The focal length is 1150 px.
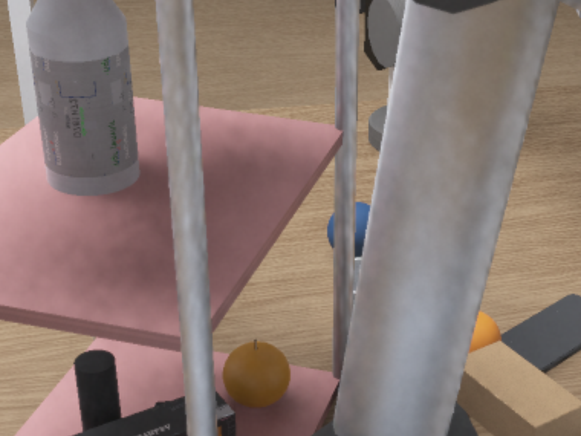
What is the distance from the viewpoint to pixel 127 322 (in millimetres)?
723

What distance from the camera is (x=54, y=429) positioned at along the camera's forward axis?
1.039 meters

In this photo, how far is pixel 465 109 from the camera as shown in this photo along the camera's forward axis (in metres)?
0.596

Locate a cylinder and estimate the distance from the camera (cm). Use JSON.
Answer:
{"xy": [97, 387], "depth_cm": 98.0}

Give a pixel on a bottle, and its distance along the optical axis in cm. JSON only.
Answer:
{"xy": [81, 78], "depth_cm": 82.5}

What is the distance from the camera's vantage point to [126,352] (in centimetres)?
113.9

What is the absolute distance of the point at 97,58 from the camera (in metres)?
0.822

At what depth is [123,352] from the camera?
44.85 inches
